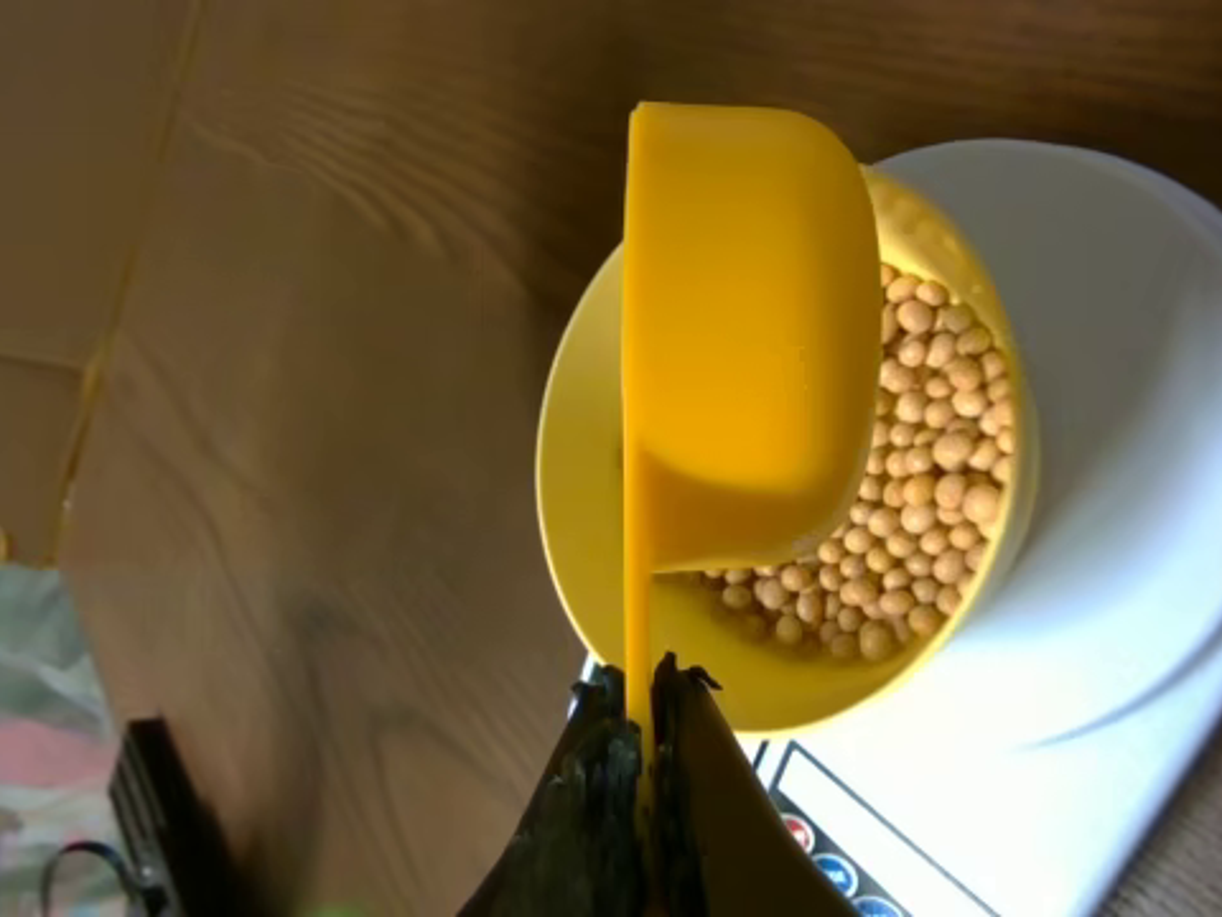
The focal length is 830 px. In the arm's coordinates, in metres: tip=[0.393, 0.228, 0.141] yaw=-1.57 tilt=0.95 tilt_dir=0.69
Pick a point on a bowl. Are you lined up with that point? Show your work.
Bowl: pixel (790, 691)
Going straight down, the gripper lands at: (979, 718)
Offset right in the picture: about -0.028 m
Offset up in the picture: about 0.006 m
Picture right, in the arm's axes = (cos(yaw), sin(yaw)) = (cos(-1.57), sin(-1.57)) = (0.001, -1.000)
Picture up, in the arm's axes = (-sin(yaw), cos(yaw)) = (1.000, 0.001)
Move = offset right * picture right + offset up * picture up = -0.028 * (0.001, -1.000) + 0.006 * (1.000, 0.001) = (0.006, 0.028) m
Goal = tip + move = (0.393, 0.228) + (0.006, 0.028) = (0.399, 0.256) m
Length of the move = sqrt(0.006^2 + 0.028^2) = 0.029 m
Lined up (within 0.02 m)? 0.029 >= 0.02, so no
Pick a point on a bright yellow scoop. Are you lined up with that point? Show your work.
Bright yellow scoop: pixel (749, 233)
Going straight down, the gripper lands at: (979, 718)
Offset right in the picture: about 0.020 m (measured in the arm's xy plane; from this camera angle, the point appears left of the landing spot)
Offset up in the picture: about 0.059 m
Picture right, in the arm's axes = (cos(yaw), sin(yaw)) = (cos(-1.57), sin(-1.57)) = (0.001, -1.000)
Picture up, in the arm's axes = (-sin(yaw), cos(yaw)) = (1.000, 0.001)
Move = offset right * picture right + offset up * picture up = 0.020 * (0.001, -1.000) + 0.059 * (1.000, 0.001) = (0.059, -0.020) m
Goal = tip + move = (0.393, 0.228) + (0.059, -0.020) = (0.452, 0.208) m
Length of the move = sqrt(0.059^2 + (-0.020)^2) = 0.062 m
Lined up (within 0.02 m)? 0.062 >= 0.02, so no
